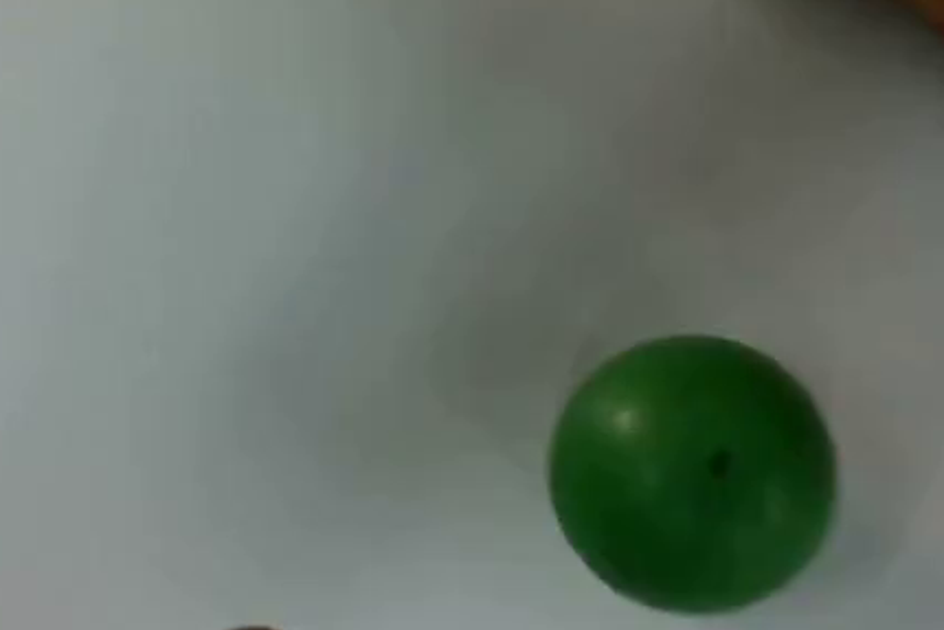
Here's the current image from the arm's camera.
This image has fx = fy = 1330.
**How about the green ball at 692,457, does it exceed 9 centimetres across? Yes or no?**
No.

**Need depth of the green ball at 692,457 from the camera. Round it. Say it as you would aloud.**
Twenty centimetres.

